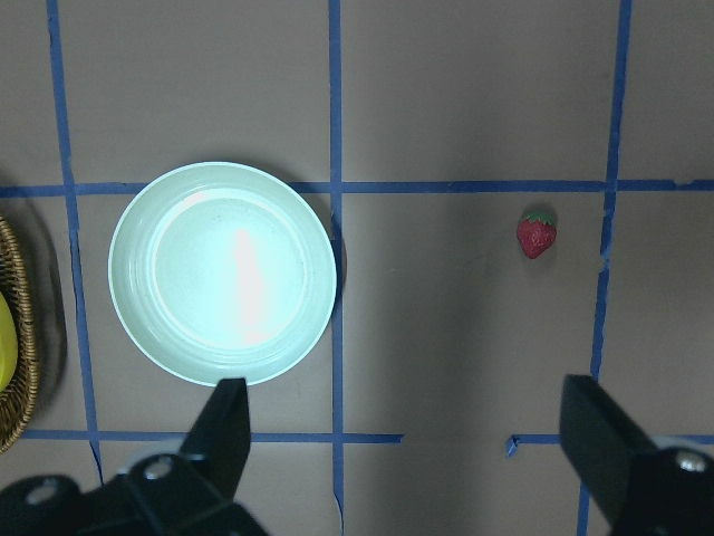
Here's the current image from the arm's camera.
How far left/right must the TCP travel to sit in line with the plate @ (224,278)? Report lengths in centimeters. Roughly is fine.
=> left by 15
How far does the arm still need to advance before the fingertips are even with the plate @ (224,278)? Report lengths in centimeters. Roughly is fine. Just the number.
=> 31
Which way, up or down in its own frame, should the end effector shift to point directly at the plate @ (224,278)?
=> down
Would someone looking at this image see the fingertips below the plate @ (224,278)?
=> yes
